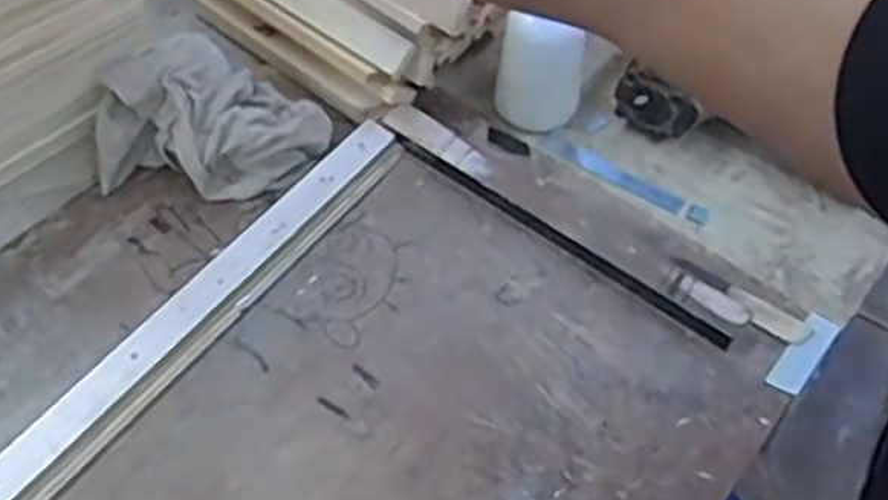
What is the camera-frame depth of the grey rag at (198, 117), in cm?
65.4
